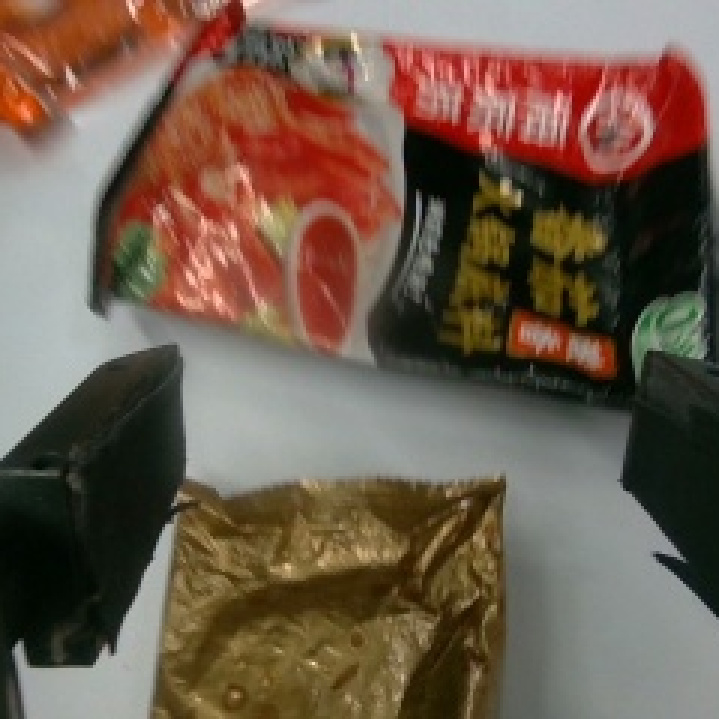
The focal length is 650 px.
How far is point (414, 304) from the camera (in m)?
0.201
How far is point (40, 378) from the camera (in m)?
0.224
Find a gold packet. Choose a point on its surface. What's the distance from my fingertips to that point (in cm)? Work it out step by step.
Where the fingertips would meet: pixel (391, 396), depth ~ 11.2 cm
Gold packet: pixel (334, 609), depth ~ 15.5 cm
Ahead = object depth - fingertip depth = 15.5 - 11.2 = 4.3 cm
Right of the fingertips ~ -1.0 cm
Down from the fingertips ~ 5.3 cm
Total distance = sqrt(ahead**2 + right**2 + down**2) = sqrt(4.3**2 + (-1.0)**2 + 5.3**2) = 6.9 cm
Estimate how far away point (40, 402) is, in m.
0.219
